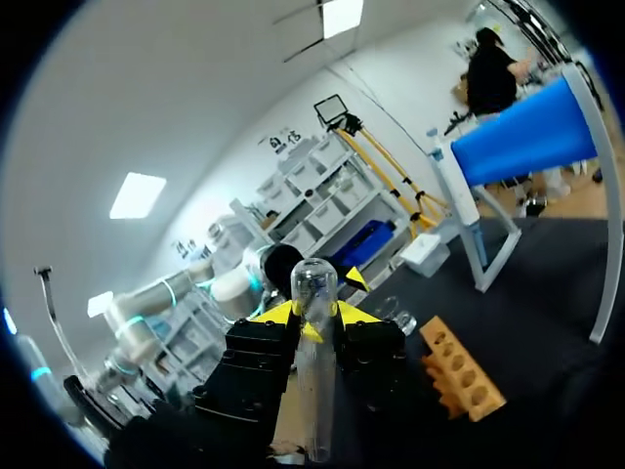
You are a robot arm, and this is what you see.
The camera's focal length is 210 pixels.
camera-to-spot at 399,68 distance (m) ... 2.2
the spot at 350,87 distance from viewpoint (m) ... 2.2
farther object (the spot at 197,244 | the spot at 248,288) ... spot at 197,244
